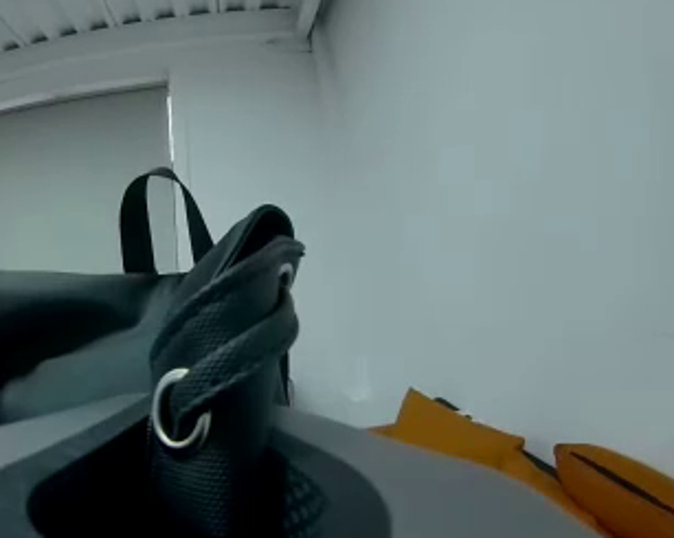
Prompt: Distance of the spot at (308, 9) from the lens?
Response: 1.81 m

Prompt: Distance of the spot at (301, 154) from the lens?
Response: 2.12 m

Prompt: Distance of the spot at (420, 251) from the lens?
Response: 1.50 m

Prompt: Distance of the spot at (431, 352) from the lens?
Response: 1.47 m

Prompt: Distance of the spot at (5, 312) from the lens?
Response: 0.12 m

Prompt: Distance of the spot at (88, 266) from the lens?
Response: 1.83 m

Prompt: Is the spot at (7, 161) out past 3 m from the camera? (yes/no)
Response: no

Prompt: Could you tell me how far apart the spot at (88, 266) and the spot at (5, 312) really are?
Response: 2.27 m

